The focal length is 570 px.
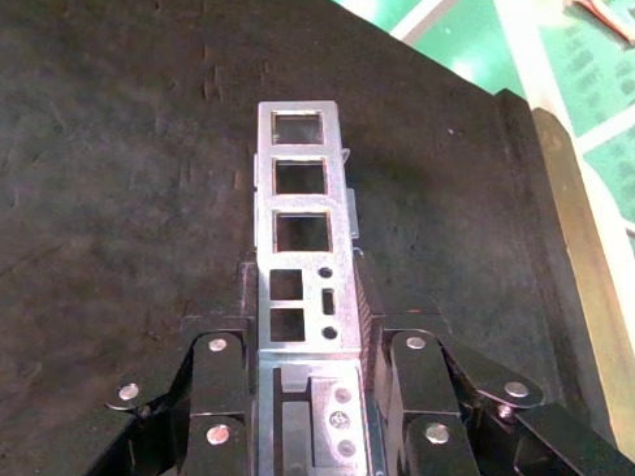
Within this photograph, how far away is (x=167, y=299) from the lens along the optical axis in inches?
6.66

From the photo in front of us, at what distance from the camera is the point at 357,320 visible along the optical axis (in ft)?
0.495

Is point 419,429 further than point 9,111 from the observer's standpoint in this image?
No

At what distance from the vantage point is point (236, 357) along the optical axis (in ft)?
0.377

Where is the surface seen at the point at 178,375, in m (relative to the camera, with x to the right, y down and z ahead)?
(-0.028, 0.028, 0.111)

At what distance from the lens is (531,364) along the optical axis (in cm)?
27.3

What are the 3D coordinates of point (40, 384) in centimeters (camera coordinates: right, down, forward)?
(-7.0, 3.7, 13.5)

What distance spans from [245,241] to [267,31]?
10.0cm

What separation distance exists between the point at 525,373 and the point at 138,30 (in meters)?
0.221

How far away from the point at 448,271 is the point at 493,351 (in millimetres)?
42

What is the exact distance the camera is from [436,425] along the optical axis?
0.098 meters

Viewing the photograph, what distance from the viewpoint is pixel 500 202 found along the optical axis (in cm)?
30.6

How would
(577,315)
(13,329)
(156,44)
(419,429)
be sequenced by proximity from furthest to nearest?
(577,315) → (156,44) → (13,329) → (419,429)

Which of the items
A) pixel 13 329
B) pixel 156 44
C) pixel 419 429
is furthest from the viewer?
pixel 156 44

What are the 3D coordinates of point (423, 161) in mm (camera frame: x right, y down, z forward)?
(50, -36, 279)

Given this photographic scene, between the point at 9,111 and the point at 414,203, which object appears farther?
the point at 414,203

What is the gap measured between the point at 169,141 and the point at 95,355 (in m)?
0.080

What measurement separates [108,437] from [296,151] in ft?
0.383

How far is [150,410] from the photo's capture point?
101 mm

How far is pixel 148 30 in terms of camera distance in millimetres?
205

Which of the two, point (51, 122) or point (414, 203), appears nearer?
point (51, 122)

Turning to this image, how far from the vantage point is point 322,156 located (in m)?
0.185
